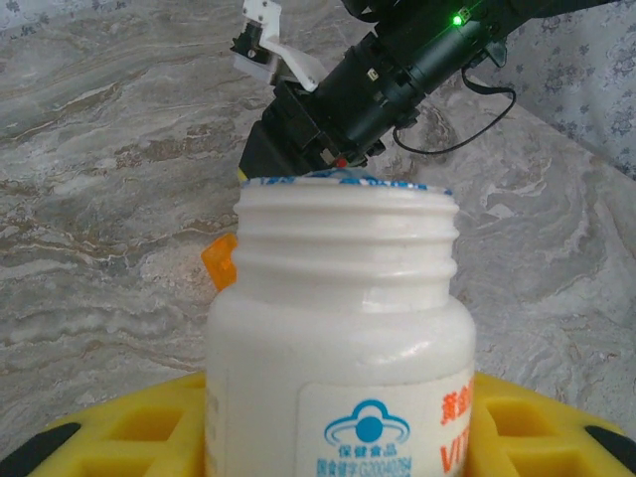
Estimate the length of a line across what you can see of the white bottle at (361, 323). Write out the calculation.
Actual size ≈ 4.1 cm
Opposite edges: (209, 323), (473, 323)
Size in pixels = 473 - 209 = 264 px
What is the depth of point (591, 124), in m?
0.59
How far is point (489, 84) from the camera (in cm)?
64.8
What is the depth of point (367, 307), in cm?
5.3
